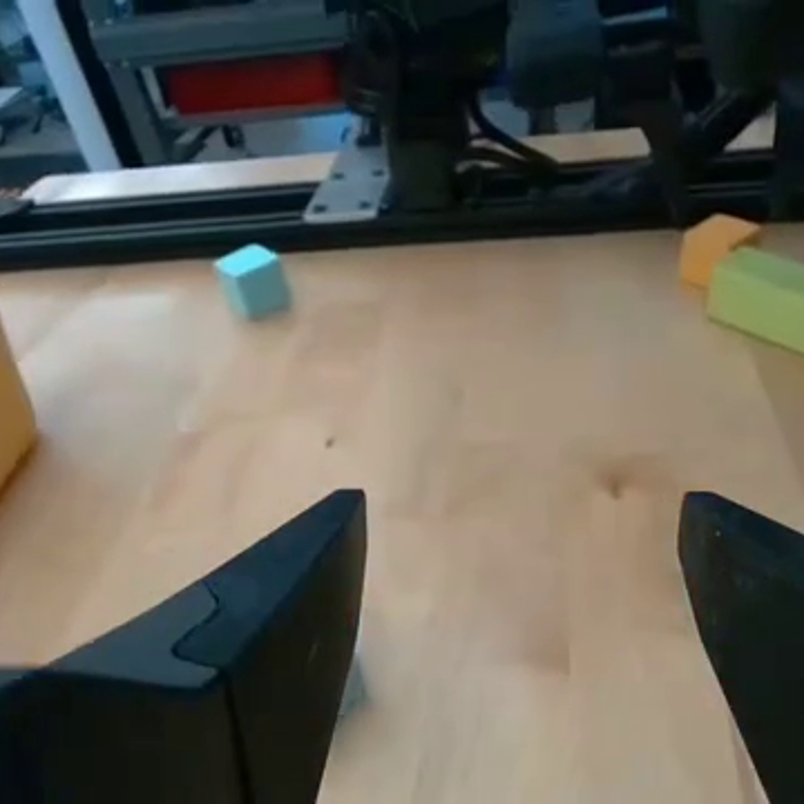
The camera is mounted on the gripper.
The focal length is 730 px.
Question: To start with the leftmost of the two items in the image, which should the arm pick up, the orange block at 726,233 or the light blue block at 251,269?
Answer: the light blue block

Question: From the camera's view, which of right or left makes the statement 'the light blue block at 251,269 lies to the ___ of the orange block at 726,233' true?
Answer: left

